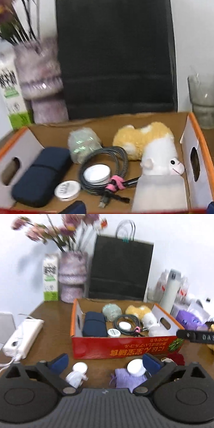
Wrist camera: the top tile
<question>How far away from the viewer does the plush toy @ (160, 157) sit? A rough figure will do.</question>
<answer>About 30 cm.</answer>
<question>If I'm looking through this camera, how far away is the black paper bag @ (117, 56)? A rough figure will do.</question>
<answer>About 45 cm.</answer>
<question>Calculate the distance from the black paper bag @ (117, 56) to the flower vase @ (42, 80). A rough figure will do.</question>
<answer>About 19 cm.</answer>
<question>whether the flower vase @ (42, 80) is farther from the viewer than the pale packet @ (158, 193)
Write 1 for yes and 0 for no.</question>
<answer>1</answer>
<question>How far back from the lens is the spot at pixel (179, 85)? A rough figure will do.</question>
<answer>About 53 cm.</answer>
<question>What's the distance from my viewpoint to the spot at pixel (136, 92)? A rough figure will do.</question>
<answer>About 46 cm.</answer>
